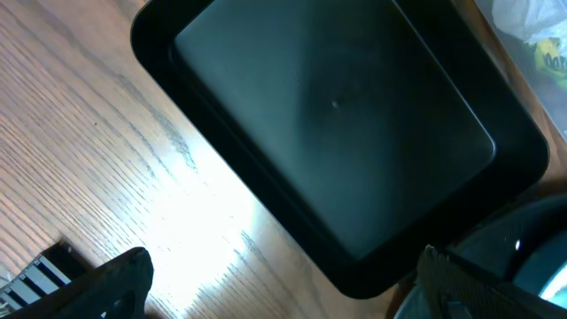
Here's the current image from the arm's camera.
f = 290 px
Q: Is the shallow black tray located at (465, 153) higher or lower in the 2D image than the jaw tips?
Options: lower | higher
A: higher
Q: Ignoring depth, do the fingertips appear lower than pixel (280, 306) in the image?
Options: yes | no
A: no
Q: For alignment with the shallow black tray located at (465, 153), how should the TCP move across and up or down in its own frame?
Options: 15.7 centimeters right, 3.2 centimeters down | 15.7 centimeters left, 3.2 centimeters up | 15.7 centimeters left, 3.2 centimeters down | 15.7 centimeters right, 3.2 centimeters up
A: 15.7 centimeters right, 3.2 centimeters down
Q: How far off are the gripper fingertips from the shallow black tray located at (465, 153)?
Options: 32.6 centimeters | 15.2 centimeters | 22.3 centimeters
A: 22.3 centimeters
